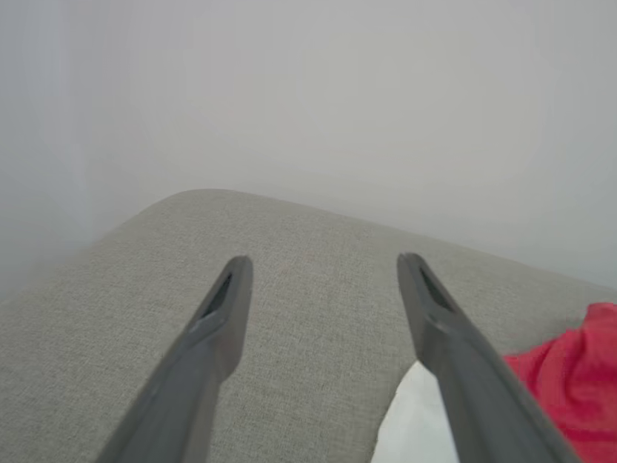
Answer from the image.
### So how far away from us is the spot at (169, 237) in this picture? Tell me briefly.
Depth: 40 cm.

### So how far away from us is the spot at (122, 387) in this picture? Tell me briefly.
Depth: 24 cm.

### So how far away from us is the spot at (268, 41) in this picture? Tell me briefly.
Depth: 55 cm.

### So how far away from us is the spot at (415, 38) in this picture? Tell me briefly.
Depth: 50 cm.

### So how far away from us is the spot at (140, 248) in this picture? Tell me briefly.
Depth: 38 cm.

